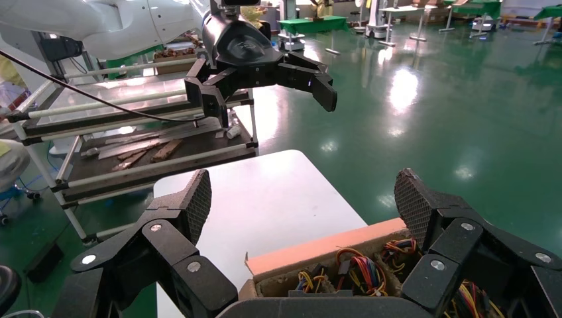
Looking at this photo, what's the depth of the surface at x=225, y=220? (Unit: centimetres)
87.3
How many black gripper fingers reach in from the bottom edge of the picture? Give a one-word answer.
Two
Which one is closer up, the white table at x=265, y=199 or the surface at x=428, y=236?
surface at x=428, y=236
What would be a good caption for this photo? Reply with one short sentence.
Black robot grippers hover around a white table in a workshop with a shiny green floor.
The surface at x=223, y=244 is how far from the camera? (Unit: centimetres)
80.0
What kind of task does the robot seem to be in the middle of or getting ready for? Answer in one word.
Grasping
distance from the white table at x=265, y=199 to the surface at x=277, y=165? (Unit: centimetres)
19.3
